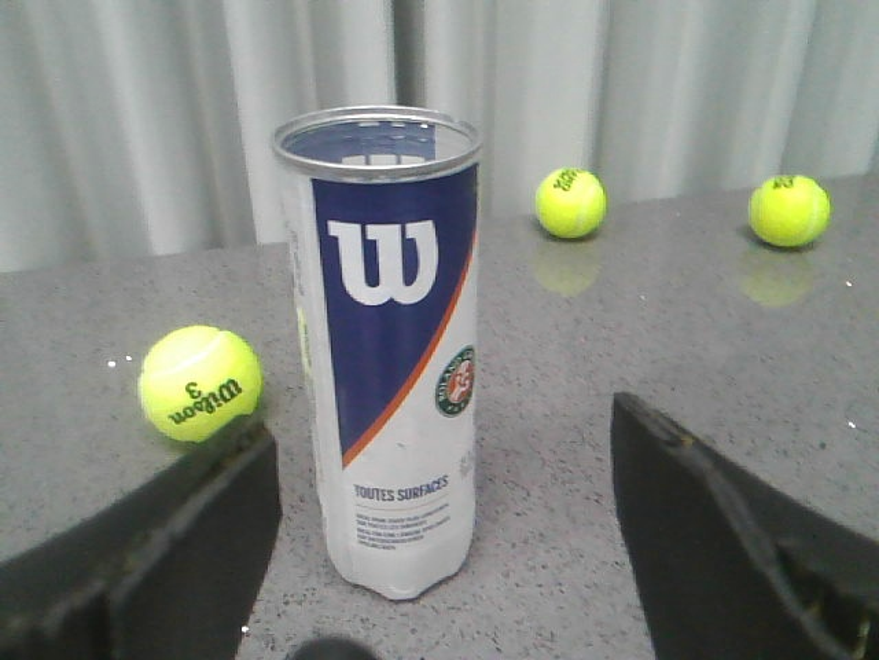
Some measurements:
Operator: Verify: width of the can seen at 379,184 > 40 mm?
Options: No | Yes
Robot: Yes
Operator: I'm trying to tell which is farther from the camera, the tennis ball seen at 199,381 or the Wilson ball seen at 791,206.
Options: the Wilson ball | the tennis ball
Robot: the Wilson ball
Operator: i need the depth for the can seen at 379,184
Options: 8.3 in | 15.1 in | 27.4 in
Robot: 8.3 in
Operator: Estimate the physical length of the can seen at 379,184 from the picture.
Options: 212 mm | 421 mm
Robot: 212 mm
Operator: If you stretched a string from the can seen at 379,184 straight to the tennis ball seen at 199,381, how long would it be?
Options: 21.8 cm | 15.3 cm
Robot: 21.8 cm
